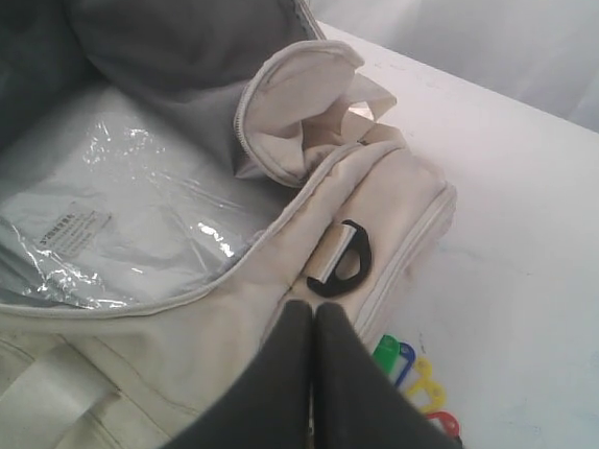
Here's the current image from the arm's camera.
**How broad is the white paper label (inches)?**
Approximately 1.6 in

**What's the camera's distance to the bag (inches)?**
Approximately 16.6 in

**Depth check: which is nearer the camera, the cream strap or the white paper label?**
The cream strap

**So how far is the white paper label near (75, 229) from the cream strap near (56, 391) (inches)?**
Approximately 5.7 in

